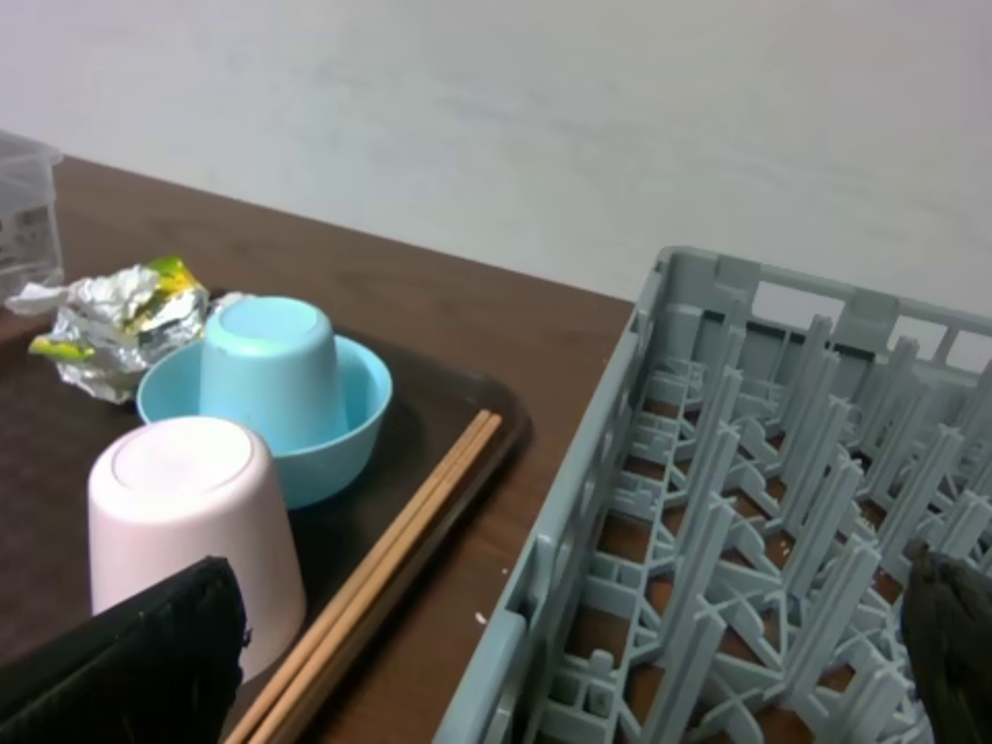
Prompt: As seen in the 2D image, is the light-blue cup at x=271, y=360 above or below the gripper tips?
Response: The light-blue cup at x=271, y=360 appears above the gripper tips in the 2D image.

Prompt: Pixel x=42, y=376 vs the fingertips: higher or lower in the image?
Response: Pixel x=42, y=376 is higher in the image.

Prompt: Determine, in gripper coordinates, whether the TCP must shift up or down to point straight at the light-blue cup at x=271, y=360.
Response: Move the gripper down.

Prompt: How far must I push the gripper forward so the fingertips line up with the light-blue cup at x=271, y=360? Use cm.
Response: About 20 centimetres.

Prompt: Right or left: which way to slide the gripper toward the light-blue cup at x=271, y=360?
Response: It's left for the light-blue cup at x=271, y=360.

